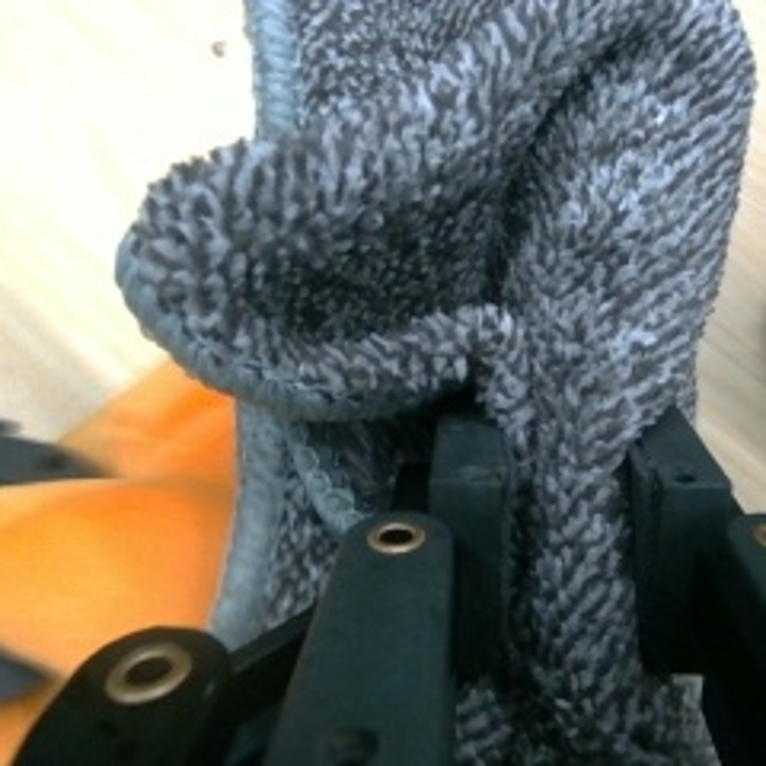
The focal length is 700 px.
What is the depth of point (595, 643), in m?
0.078
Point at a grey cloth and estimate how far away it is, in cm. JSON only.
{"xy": [483, 225], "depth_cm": 8.7}
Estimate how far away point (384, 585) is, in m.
0.063
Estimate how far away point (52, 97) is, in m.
0.266
